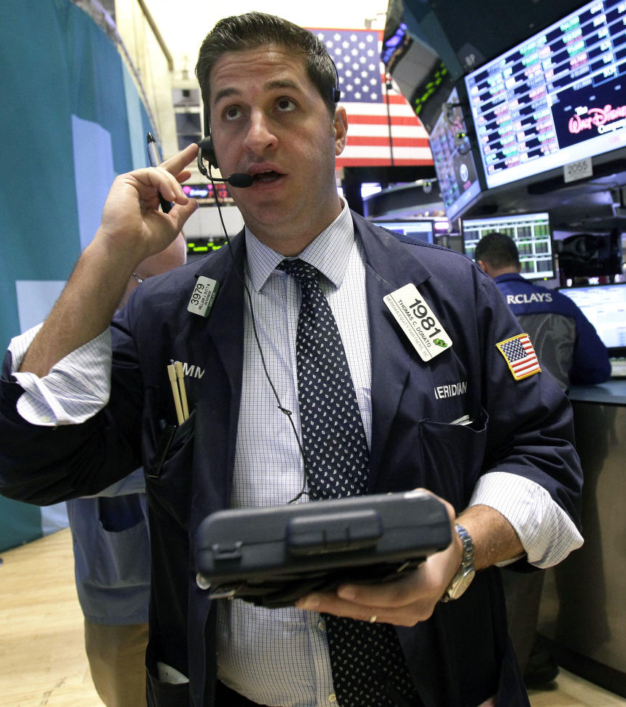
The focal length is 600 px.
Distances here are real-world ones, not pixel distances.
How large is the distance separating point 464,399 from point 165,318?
56 centimetres

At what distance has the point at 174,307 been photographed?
1.12 meters

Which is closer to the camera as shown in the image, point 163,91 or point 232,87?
point 232,87

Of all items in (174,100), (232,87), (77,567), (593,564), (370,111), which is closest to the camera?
(232,87)

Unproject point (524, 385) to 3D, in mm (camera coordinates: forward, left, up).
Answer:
(1035, -365, -54)

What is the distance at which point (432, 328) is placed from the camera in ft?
3.44

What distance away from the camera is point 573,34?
8.70ft

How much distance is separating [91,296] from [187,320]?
0.57ft

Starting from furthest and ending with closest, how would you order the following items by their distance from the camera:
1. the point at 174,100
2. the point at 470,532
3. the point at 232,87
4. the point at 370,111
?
1. the point at 174,100
2. the point at 370,111
3. the point at 232,87
4. the point at 470,532

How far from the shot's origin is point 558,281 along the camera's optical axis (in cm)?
409

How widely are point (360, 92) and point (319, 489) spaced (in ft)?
21.9

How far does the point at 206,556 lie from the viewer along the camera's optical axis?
0.55 m

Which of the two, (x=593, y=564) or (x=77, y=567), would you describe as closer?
(x=77, y=567)

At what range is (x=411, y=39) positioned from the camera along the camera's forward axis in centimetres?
395

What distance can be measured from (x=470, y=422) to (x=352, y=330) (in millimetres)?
260

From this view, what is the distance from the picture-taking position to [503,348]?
1.06 meters

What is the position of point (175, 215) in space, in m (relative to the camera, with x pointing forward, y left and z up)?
(1.18, 0.27, 0.27)

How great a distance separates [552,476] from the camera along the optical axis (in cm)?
100

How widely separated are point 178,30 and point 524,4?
688 centimetres

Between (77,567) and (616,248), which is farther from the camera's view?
(616,248)

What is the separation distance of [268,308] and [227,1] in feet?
28.4

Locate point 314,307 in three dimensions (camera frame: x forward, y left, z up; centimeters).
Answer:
(108, 0, 8)

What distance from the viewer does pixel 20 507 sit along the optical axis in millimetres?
4255
